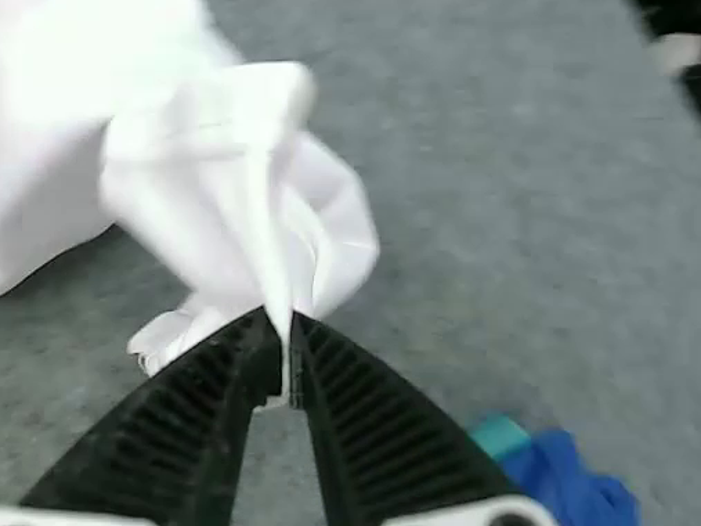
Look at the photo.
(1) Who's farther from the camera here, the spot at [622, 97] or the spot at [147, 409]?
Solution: The spot at [622, 97] sits farther back.
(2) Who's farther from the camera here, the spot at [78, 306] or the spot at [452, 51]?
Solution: The spot at [452, 51] sits farther back.
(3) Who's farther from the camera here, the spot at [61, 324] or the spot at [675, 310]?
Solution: The spot at [675, 310] sits farther back.
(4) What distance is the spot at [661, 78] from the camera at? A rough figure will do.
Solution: Looks like 43 cm.
